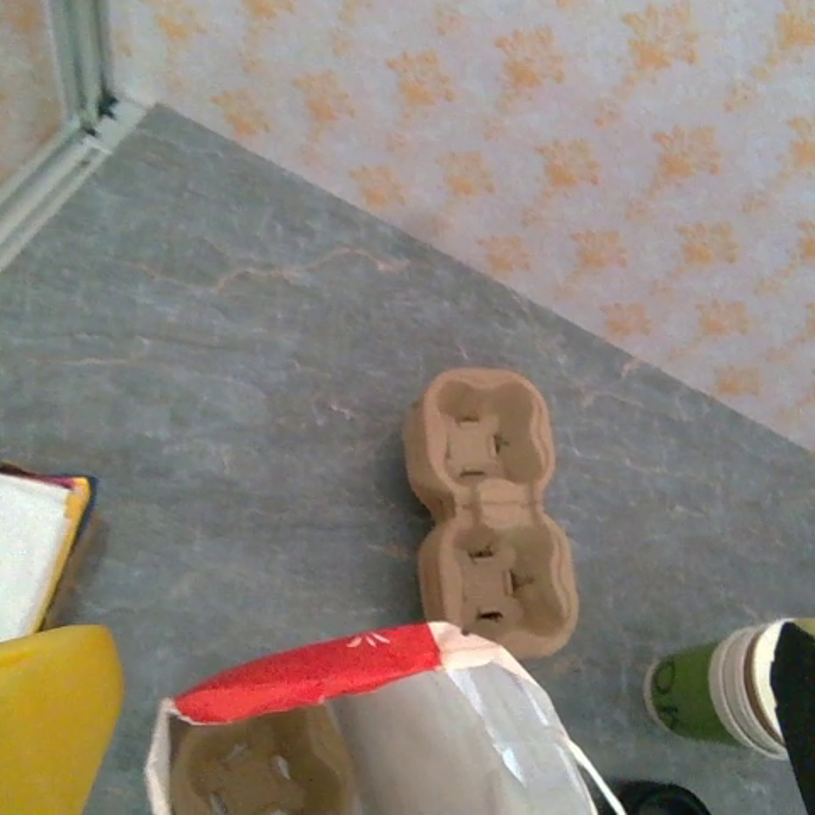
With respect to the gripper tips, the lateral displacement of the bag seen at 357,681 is 3.2 centimetres left.
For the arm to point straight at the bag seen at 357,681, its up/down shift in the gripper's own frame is 13.2 centimetres down.
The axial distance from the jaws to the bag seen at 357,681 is 11.3 centimetres.
